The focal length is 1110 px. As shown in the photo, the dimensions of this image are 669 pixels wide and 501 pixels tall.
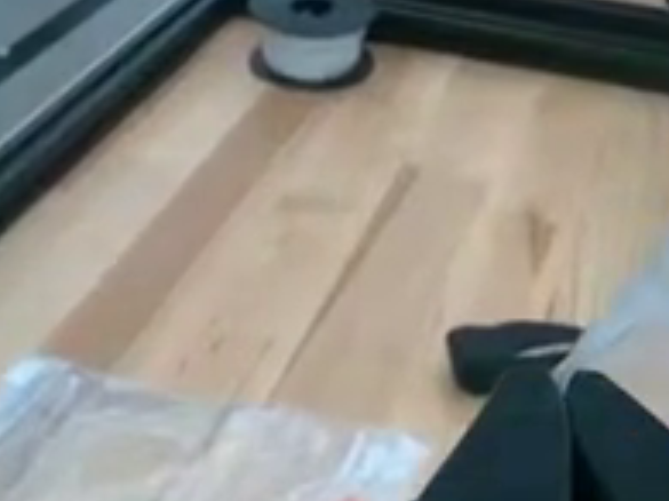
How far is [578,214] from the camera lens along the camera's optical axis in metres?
0.499

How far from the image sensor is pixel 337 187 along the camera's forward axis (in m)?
0.514

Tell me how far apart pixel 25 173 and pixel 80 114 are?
49 mm

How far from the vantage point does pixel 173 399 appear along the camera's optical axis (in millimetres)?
395

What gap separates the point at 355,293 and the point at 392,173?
9.5 centimetres

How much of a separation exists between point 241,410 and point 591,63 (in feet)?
1.051

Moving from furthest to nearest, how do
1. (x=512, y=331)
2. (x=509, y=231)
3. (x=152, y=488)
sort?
(x=509, y=231), (x=512, y=331), (x=152, y=488)

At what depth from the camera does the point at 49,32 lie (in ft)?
7.907

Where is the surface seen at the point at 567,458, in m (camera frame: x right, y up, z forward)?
(0.018, -0.016, 0.084)

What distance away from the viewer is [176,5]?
0.627m

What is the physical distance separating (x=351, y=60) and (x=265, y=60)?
46 mm

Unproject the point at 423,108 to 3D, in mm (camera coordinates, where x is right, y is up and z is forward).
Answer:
(48, 74, 578)

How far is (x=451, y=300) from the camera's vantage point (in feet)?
1.467

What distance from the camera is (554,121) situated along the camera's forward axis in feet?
1.875

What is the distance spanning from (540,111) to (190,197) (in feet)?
0.634

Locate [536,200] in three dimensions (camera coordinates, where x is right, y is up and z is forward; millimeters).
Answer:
(95, 23, 509)

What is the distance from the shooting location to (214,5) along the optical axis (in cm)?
64.1

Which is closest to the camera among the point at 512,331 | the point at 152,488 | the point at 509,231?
the point at 152,488

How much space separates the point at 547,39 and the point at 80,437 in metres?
0.359

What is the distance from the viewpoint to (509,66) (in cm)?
61.9

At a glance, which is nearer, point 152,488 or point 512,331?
point 152,488
